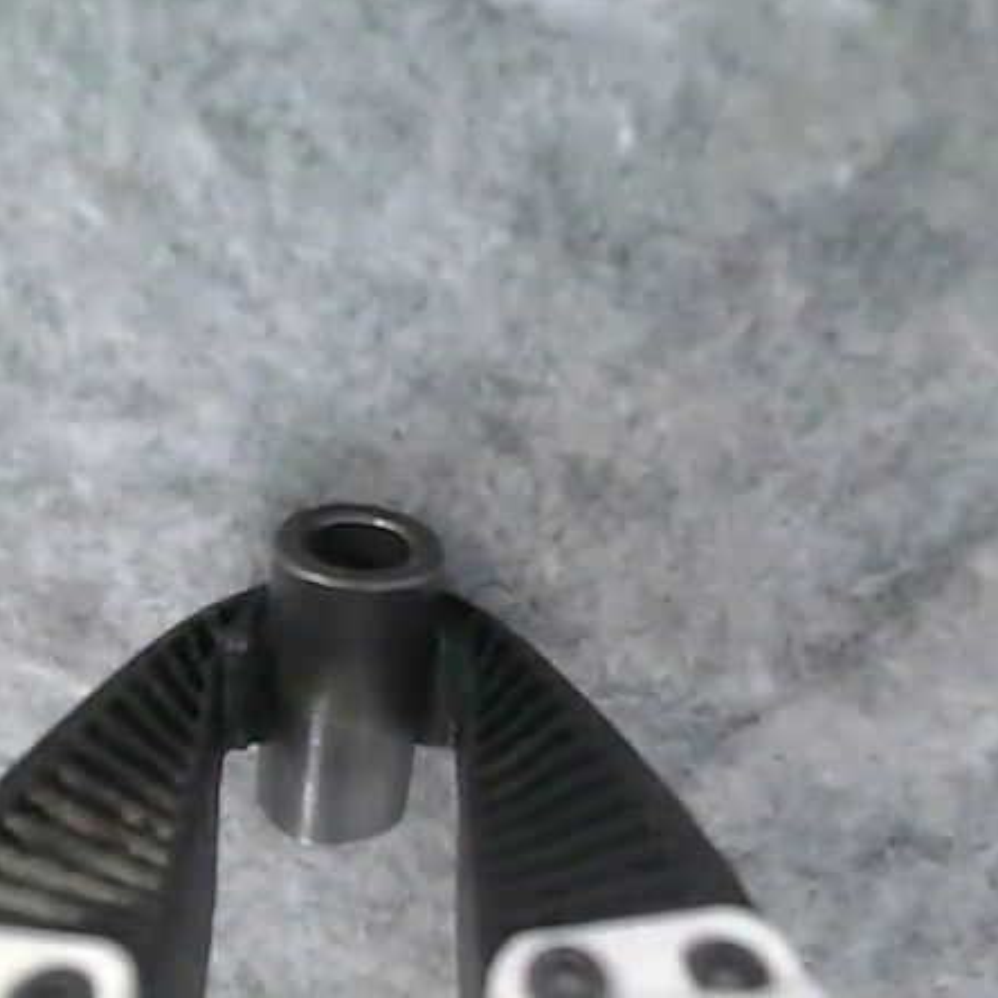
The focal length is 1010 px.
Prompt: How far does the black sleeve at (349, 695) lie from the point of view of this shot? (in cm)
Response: 10.6 centimeters

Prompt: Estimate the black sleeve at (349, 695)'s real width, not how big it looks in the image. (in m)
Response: 0.019 meters

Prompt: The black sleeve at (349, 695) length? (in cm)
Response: 3.8 centimeters

